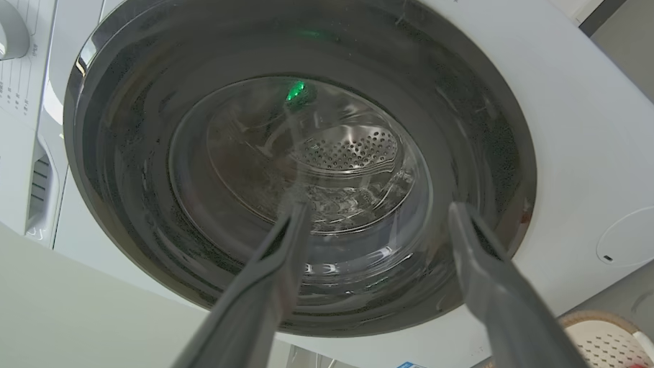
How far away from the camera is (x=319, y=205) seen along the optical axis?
1.613ft

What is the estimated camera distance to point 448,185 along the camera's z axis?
14.41 inches

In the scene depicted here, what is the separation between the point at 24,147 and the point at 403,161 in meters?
0.438

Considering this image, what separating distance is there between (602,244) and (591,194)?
4.00 inches

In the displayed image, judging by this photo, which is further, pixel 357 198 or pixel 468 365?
pixel 468 365

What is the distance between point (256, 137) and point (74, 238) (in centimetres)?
29.7

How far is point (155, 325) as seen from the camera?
125.9 centimetres

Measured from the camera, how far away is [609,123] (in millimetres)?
338

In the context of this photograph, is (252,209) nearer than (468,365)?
Yes

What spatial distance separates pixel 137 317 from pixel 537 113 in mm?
1340

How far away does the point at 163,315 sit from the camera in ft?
4.132

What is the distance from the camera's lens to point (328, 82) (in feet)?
1.052

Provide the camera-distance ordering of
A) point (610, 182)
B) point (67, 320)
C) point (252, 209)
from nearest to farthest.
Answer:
point (610, 182) → point (252, 209) → point (67, 320)

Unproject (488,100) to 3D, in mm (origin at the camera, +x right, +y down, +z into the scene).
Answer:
(143, -75, 301)

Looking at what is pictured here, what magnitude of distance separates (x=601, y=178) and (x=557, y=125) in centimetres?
10.4

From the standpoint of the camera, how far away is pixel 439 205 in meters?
0.388

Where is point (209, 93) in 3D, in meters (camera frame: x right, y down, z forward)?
(-0.109, -0.084, 0.351)

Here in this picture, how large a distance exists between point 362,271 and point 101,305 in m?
1.089

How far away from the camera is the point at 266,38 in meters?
0.302

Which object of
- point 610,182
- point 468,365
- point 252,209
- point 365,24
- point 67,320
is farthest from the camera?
point 67,320

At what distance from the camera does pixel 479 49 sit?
290mm

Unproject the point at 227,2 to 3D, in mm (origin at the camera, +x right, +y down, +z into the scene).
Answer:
(-76, -140, 286)

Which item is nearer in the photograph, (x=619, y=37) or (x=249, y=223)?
(x=249, y=223)
